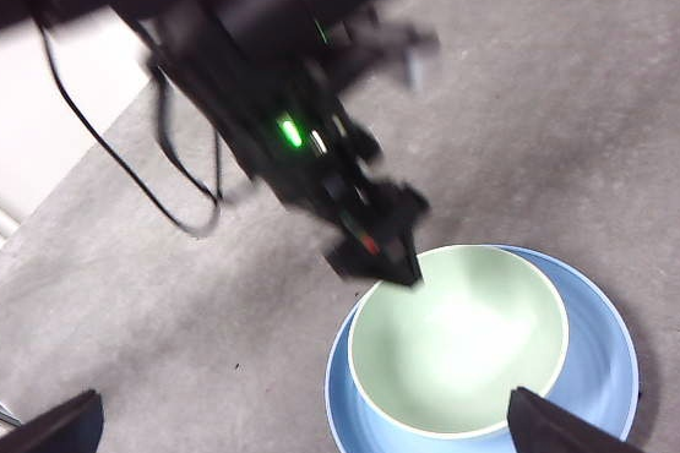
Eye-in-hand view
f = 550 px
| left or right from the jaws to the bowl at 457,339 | Right. |
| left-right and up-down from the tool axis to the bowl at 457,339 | Right 11.0 centimetres, down 11.7 centimetres. |
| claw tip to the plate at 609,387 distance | 28.5 centimetres. |
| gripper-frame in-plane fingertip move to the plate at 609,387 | Right 18.4 centimetres, down 11.4 centimetres. |
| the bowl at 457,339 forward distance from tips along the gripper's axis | 25.2 centimetres. |
